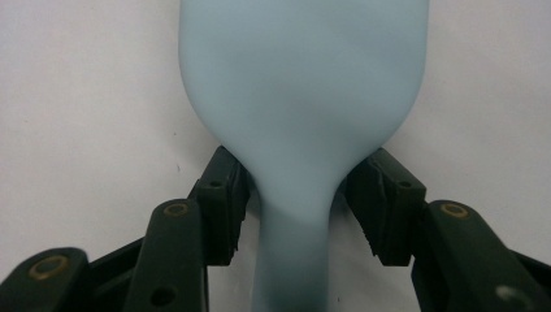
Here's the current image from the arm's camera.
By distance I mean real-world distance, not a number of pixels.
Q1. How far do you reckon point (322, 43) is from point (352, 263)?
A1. 3 inches.

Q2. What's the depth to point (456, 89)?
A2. 5 inches.

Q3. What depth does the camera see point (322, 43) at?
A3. 3 inches.

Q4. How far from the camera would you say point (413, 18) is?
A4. 3 inches.

